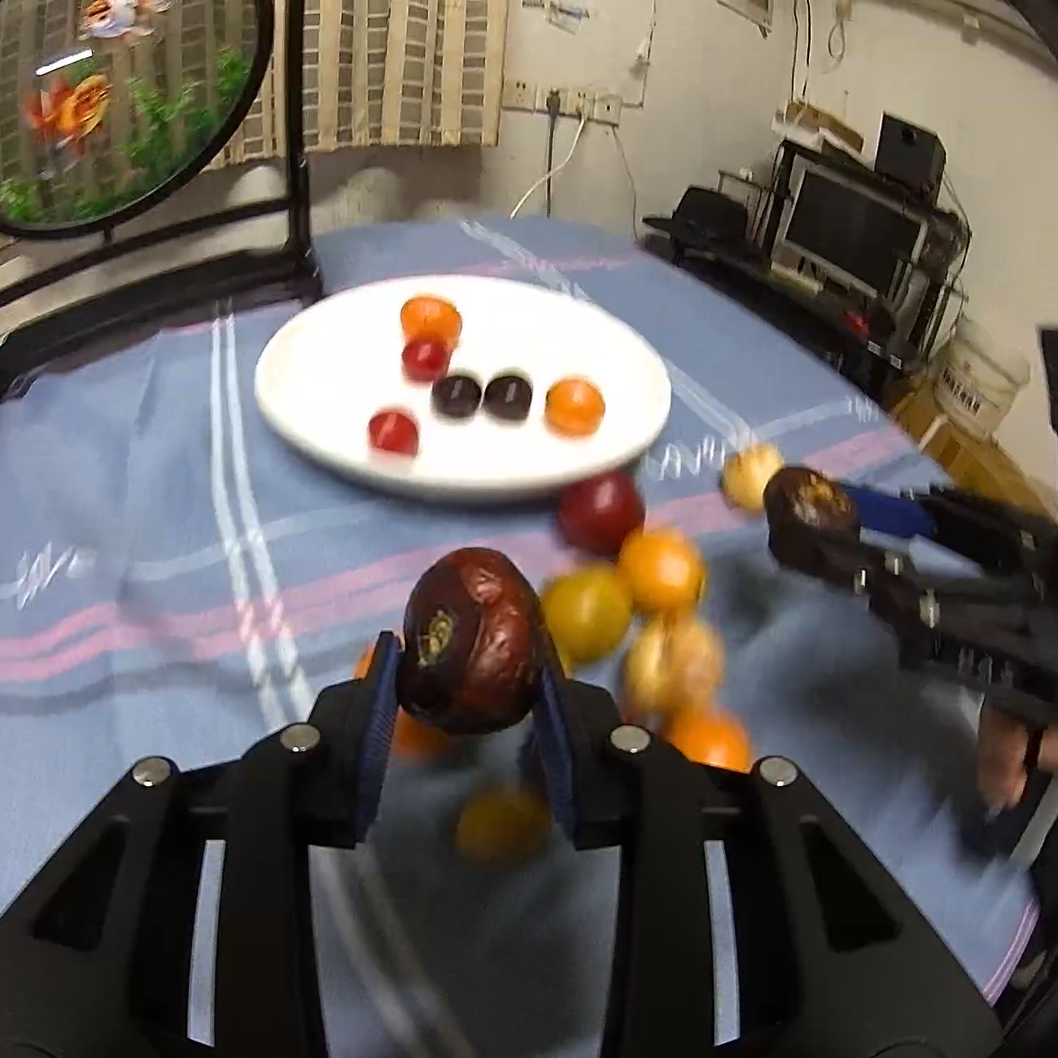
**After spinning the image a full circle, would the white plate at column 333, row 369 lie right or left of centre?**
left

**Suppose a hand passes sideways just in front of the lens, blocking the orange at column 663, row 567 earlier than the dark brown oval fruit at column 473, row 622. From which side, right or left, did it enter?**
right

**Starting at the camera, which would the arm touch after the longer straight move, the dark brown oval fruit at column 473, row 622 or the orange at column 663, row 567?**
the orange

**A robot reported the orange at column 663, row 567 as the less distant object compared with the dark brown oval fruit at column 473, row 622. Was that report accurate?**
no

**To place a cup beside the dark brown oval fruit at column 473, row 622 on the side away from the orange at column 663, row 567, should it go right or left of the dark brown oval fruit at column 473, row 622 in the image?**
left

